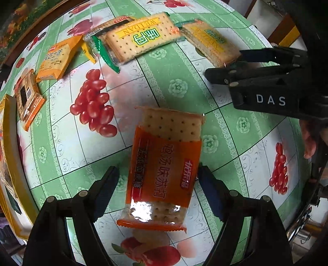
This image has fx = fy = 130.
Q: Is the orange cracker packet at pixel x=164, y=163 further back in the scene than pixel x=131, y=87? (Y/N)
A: N
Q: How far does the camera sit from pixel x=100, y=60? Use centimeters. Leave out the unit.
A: 13.5
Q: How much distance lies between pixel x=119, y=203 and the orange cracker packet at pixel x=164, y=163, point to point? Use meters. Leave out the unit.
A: 0.066
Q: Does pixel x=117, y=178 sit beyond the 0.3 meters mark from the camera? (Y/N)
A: N
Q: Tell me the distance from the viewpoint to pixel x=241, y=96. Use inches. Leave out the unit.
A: 2.6
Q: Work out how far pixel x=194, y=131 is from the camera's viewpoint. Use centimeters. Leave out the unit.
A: 10.2
